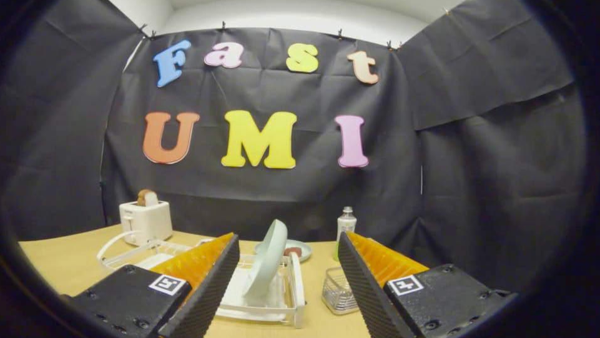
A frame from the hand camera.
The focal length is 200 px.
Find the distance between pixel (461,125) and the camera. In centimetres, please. Along the camera's viewing axis, pixel (461,125) is 69.8 cm out.
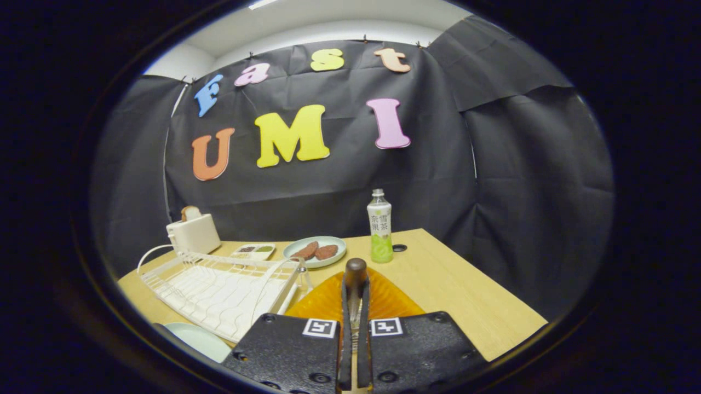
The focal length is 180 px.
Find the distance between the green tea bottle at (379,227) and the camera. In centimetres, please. Along the camera's viewing axis, the green tea bottle at (379,227) is 42.2 cm out.
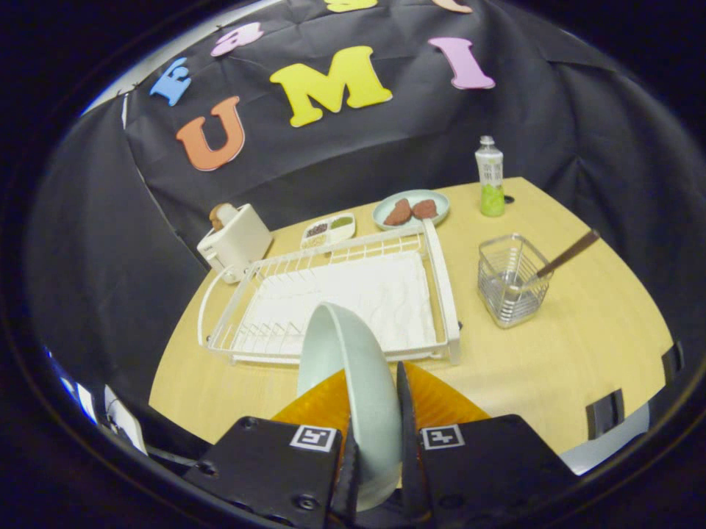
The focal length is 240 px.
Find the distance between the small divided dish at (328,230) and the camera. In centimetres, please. Along the camera's viewing axis, the small divided dish at (328,230) is 67.7 cm out.
